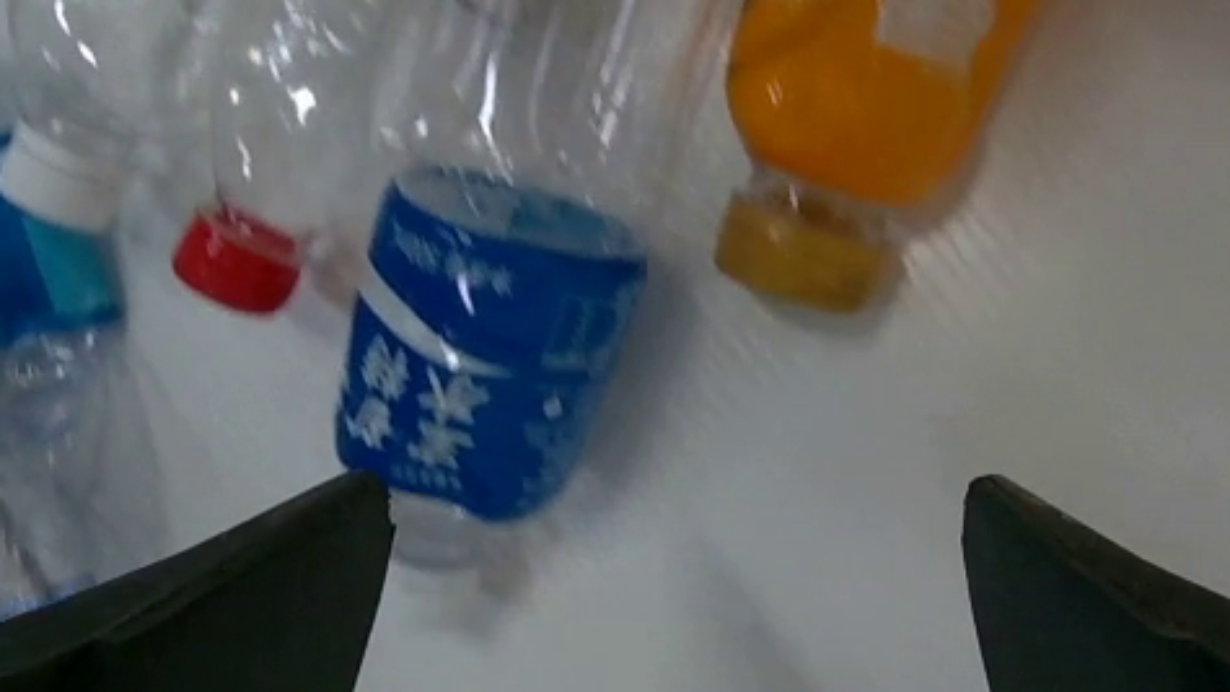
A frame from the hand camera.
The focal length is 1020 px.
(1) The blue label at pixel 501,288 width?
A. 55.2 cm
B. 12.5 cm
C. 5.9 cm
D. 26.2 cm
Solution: C
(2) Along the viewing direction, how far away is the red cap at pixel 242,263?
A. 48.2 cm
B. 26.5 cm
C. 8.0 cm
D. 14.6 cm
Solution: B
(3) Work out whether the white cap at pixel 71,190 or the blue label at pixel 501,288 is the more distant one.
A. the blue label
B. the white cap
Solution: B
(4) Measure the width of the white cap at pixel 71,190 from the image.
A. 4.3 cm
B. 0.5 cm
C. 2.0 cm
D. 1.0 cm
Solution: C
